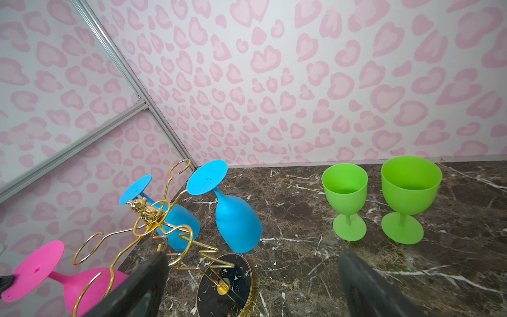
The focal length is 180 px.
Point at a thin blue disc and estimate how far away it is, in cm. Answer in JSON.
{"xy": [208, 176], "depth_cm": 30.2}
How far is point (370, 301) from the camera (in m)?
0.070
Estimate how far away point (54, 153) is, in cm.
58.6
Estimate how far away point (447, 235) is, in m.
0.365
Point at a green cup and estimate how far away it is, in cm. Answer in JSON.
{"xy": [344, 178], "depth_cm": 40.1}
